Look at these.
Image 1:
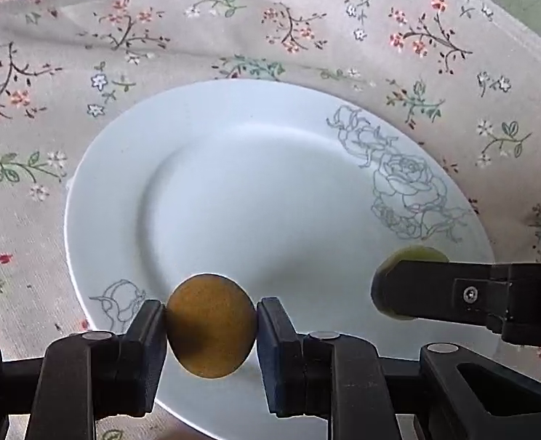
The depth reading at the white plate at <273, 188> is 0.265 m.
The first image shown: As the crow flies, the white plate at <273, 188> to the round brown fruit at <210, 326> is 0.133 m.
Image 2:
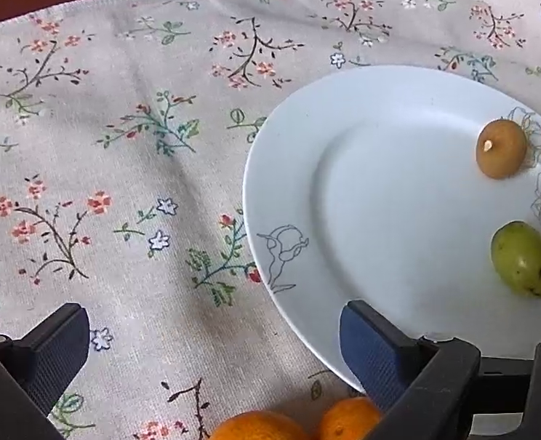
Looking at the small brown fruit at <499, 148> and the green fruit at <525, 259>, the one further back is the small brown fruit.
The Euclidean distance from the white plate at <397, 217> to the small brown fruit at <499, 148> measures 0.072 m.
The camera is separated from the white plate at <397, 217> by 0.245 m.
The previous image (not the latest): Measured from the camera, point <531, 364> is 0.243 m away.
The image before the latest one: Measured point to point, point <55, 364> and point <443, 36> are 0.309 m apart.
